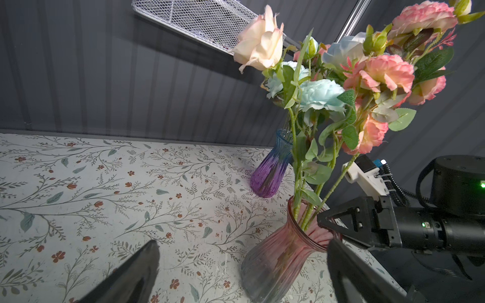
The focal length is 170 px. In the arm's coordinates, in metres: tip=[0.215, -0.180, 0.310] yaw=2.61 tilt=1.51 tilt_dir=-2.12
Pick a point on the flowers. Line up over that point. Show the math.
Flowers: at (322, 96)
Spot straight below the gripper: below the picture
Offset right in the picture ≈ 0.087 m
Offset up in the picture ≈ 0.170 m
Picture right, in the arm's axes = (cos(yaw), sin(yaw)) = (cos(2.61), sin(2.61)) = (-0.862, 0.507)
Picture up, in the arm's axes = (-sin(yaw), cos(yaw)) = (-0.507, -0.862)
Move = offset right × picture right + offset up × picture up = 0.087 × (-0.862, 0.507) + 0.170 × (-0.507, -0.862) = (-0.161, -0.102) m
Target = tip + move = (0.215, -0.180) + (-0.161, -0.102) = (0.054, -0.282) m
Length of the move = √((-0.161)² + (-0.102)²) = 0.191 m
Lined up to begin with (within 0.02 m)? 0.191 ≥ 0.02, so no
